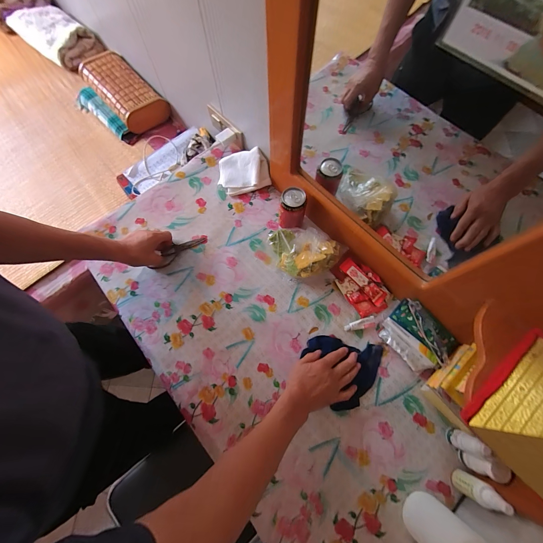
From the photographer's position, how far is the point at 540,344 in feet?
1.214

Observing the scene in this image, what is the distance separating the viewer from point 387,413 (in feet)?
1.820

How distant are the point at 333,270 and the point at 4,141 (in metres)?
1.415

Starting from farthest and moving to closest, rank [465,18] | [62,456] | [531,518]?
[531,518]
[62,456]
[465,18]

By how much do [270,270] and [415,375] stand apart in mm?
399

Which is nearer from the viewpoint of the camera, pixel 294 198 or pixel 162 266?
pixel 294 198

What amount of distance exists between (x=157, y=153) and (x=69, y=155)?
426mm

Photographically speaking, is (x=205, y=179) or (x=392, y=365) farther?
(x=205, y=179)

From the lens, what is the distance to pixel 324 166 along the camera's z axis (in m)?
0.611

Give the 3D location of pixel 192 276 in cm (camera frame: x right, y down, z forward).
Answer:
(-19.4, 1.2, 64.1)

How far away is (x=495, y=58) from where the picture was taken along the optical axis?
224mm

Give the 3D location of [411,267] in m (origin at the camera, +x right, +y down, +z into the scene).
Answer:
(0.290, -0.009, 0.542)

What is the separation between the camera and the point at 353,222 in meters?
0.577

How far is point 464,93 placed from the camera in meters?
0.883

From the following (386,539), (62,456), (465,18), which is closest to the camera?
(465,18)

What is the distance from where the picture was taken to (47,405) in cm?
27.7

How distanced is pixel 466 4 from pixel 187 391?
683mm

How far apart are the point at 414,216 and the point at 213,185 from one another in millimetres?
553

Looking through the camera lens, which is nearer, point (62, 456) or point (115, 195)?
point (62, 456)

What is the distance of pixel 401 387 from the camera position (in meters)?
0.563

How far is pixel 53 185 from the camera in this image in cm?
100.2

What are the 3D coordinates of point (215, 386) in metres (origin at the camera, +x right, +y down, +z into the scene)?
(-0.123, 0.251, 0.568)

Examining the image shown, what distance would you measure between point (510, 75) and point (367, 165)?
54.1 centimetres
